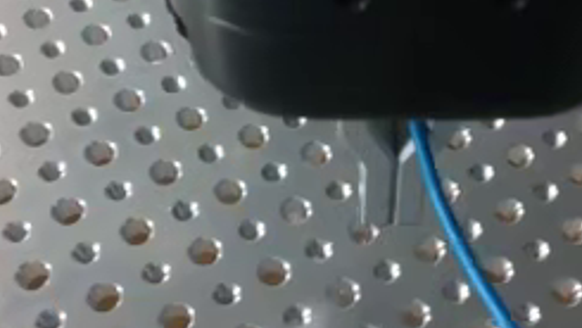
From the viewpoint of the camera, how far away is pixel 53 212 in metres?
0.21

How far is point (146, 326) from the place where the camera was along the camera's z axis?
0.629 ft

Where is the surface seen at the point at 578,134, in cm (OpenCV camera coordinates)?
(9.2, -1.0, 22.6)

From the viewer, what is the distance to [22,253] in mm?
201

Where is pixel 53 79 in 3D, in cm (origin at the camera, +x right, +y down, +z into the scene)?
(-7.4, -2.6, 23.1)

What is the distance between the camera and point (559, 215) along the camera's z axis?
211 mm

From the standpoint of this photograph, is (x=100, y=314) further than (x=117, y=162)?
No

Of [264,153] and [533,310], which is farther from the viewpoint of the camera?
[264,153]

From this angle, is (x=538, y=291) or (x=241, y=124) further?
(x=241, y=124)

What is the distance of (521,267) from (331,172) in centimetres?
6.2

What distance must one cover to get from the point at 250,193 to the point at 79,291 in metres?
0.05

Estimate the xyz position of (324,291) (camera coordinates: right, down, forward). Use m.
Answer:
(0.009, 0.035, 0.198)

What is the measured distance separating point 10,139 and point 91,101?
0.03 meters

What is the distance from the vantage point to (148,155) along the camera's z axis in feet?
0.71

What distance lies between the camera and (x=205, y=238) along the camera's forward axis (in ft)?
0.67

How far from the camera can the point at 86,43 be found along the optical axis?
239mm

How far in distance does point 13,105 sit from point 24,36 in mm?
26

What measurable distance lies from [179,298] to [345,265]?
0.05 metres

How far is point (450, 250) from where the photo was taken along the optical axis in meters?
0.20

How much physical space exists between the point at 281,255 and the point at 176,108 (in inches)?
2.31

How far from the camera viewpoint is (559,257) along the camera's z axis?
205 millimetres
